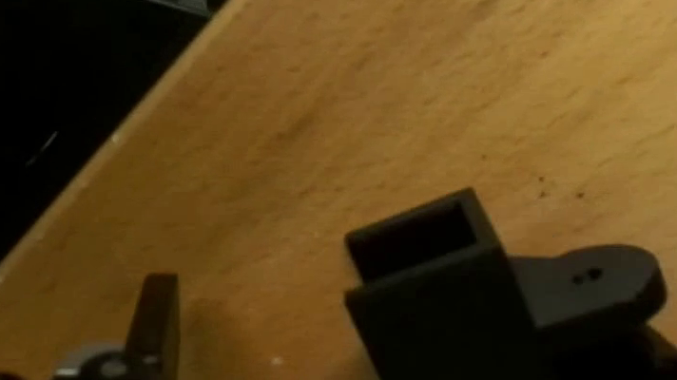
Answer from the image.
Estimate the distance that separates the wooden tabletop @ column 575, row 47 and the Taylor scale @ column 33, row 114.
8.3 inches
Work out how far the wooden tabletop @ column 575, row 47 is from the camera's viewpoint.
6.0 inches
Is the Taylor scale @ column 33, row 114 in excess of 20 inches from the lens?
No
